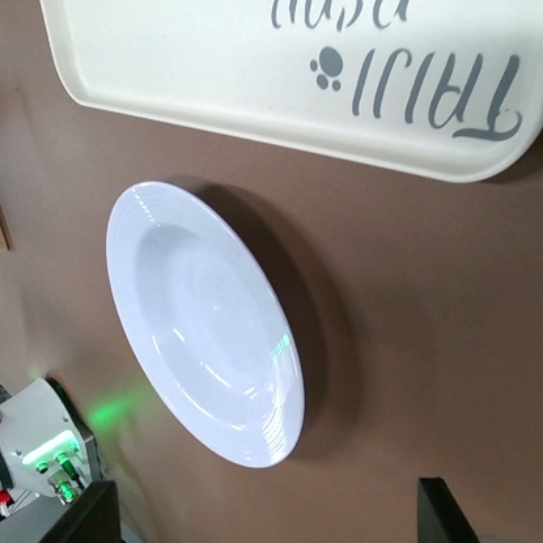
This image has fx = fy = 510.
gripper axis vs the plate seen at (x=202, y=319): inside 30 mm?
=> No.
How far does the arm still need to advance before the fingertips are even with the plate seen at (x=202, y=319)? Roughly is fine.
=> Counting only the direction the gripper points, the plate seen at (x=202, y=319) is ahead of the jaw tips by 238 mm.
